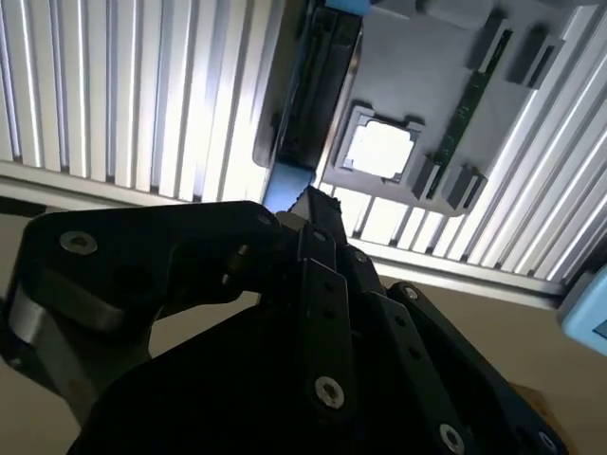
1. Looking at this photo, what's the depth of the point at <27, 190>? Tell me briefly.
Roughly 14 inches from the viewpoint.
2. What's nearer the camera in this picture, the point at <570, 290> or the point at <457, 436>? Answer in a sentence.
That's the point at <457, 436>.
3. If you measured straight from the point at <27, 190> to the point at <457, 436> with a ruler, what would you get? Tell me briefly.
Somewhere around 16 inches.
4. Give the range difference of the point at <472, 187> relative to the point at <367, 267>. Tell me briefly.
8 inches behind.
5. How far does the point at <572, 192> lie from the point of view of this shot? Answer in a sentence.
The camera is 14 inches from the point at <572, 192>.
